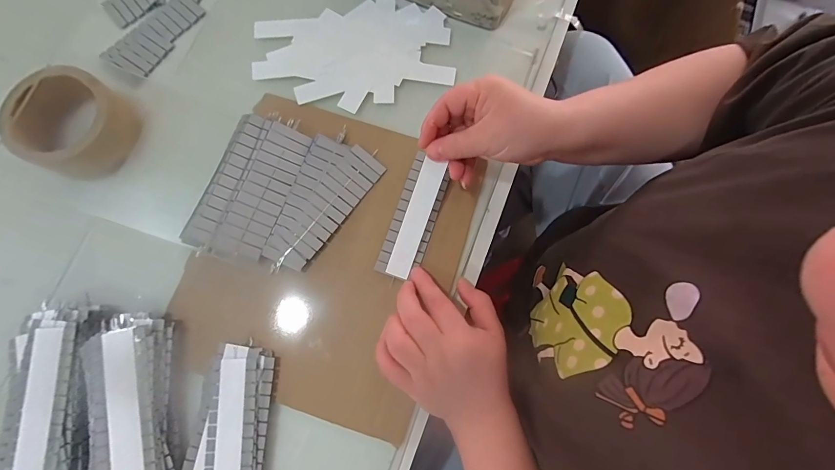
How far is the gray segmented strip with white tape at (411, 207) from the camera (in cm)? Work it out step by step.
Opposite edges: (435, 162), (393, 277)
Actual size ~ 11.7 cm
Size in pixels = sqrt((435 - 393)**2 + (277 - 162)**2) = 122 px
Focal length ~ 390 px
Depth = focal length * actual size / size in pixels = 390 * 11.7 / 122 = 37.4 cm
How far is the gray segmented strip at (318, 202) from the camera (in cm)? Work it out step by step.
Opposite edges: (369, 153), (273, 267)
Actual size ~ 14.0 cm
Size in pixels = sqrt((369 - 273)**2 + (267 - 153)**2) = 149 px
Depth = focal length * actual size / size in pixels = 390 * 14.0 / 149 = 36.6 cm
